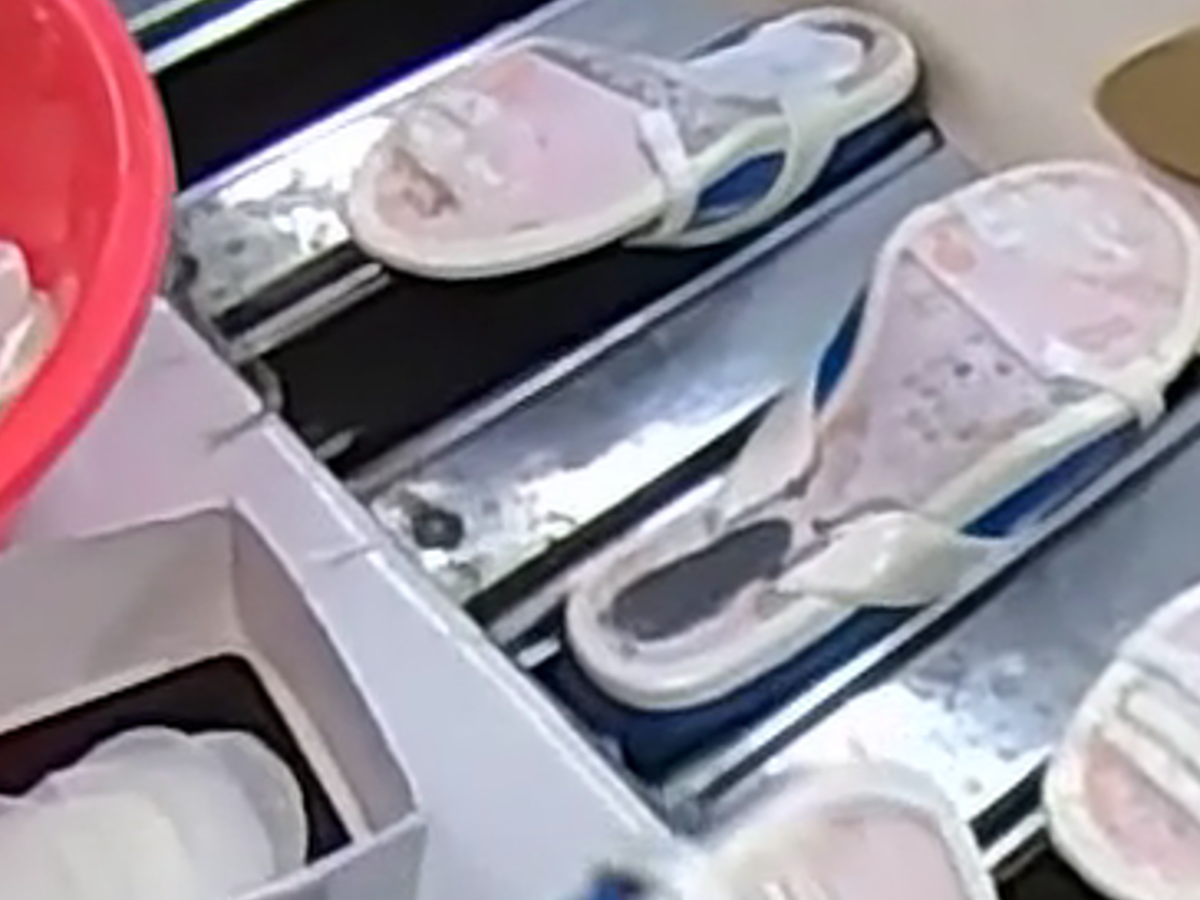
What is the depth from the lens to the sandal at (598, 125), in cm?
76.1
